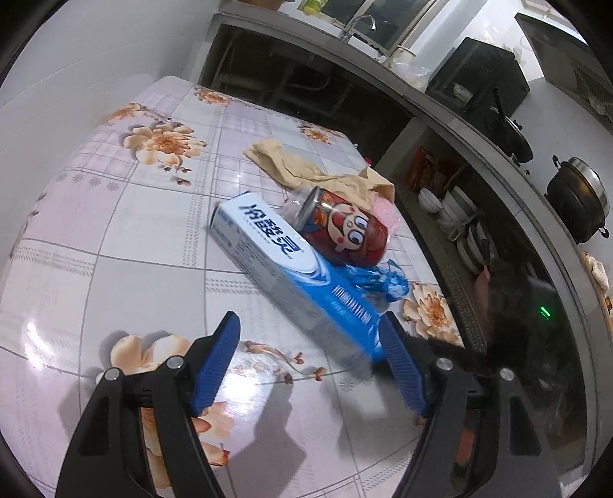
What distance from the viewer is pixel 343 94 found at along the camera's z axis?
1.116m

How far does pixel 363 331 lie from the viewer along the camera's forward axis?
0.631ft

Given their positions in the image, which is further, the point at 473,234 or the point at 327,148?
the point at 473,234

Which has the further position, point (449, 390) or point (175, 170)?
point (175, 170)

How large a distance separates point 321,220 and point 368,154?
1287 mm

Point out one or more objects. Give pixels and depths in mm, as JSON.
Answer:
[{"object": "red can", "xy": [345, 230], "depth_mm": 225}, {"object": "blue toothpaste box", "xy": [276, 257], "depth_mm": 192}, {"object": "flowered table", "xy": [115, 230], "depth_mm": 160}]

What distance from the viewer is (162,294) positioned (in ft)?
0.518

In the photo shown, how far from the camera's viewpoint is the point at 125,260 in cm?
15.3

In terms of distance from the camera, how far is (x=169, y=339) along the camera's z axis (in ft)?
0.465

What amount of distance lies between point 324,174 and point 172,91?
0.386 meters

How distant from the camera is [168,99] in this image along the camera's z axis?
32.2cm

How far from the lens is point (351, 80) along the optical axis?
96.5 centimetres

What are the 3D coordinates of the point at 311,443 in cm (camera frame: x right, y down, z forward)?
(0.4, 14.2, 14.0)

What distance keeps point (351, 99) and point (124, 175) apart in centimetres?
137.3

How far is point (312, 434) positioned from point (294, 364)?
6.2 centimetres

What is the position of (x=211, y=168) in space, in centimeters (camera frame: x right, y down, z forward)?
(-12.4, -11.7, 27.2)

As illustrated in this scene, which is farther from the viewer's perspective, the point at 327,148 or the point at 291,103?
the point at 291,103

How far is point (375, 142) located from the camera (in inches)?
52.02
